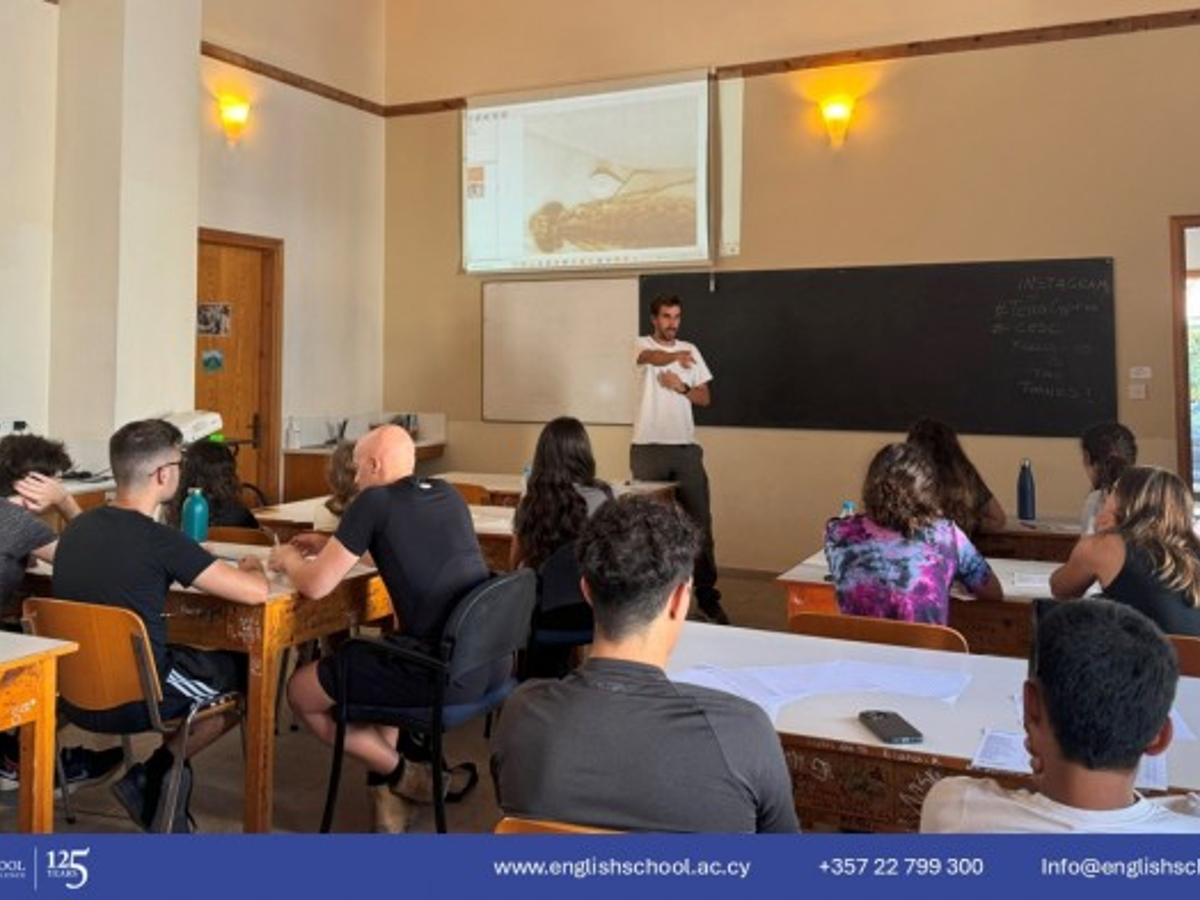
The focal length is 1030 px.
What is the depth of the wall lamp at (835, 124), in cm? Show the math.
Edge pixels: (837, 95), (837, 146)
Physical size ≈ 31.6 cm
Apparent size = 146 − 95 = 51 px
Depth = focal length × physical size / apparent size = 1030 × 31.6 / 51 = 638.2 cm
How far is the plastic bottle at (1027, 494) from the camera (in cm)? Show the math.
Edge pixels: (1026, 459), (1026, 522)
Physical size ≈ 27.7 cm
Apparent size = 522 − 459 = 63 px
Depth = focal length × physical size / apparent size = 1030 × 27.7 / 63 = 452.9 cm
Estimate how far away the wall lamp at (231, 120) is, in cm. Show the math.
Edge pixels: (234, 95), (234, 141)
Physical size ≈ 28.9 cm
Apparent size = 141 − 95 = 46 px
Depth = focal length × physical size / apparent size = 1030 × 28.9 / 46 = 647.1 cm
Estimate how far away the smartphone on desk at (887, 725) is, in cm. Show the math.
Edge pixels: (865, 710), (913, 744)
Physical size ≈ 10.1 cm
Apparent size = √((913 − 865)² + (744 − 710)²) = 59 px
Depth = focal length × physical size / apparent size = 1030 × 10.1 / 59 = 176.3 cm
